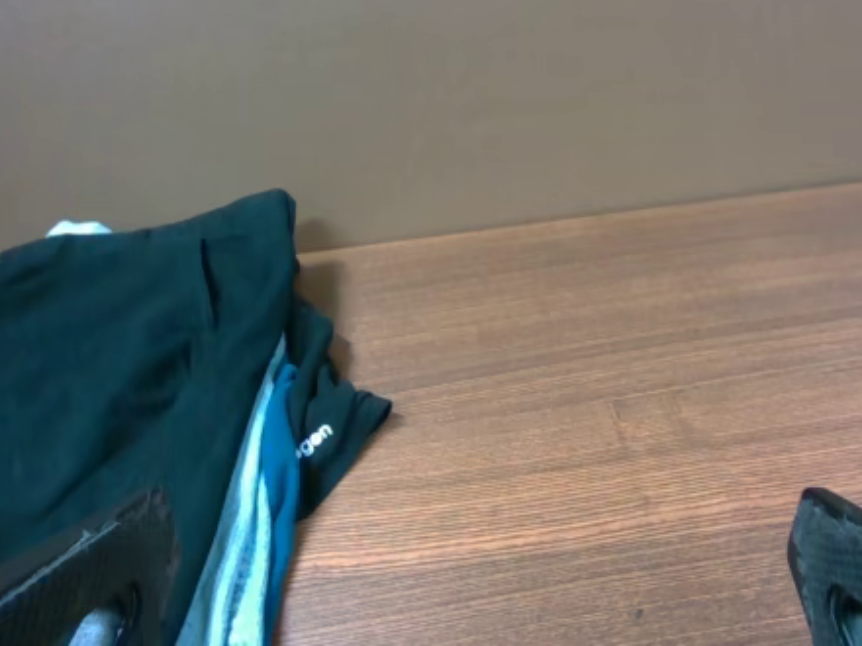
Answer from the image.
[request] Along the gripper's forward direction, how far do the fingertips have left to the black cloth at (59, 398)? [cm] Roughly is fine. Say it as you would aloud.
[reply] twenty-two centimetres
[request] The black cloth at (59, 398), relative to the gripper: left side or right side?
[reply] left
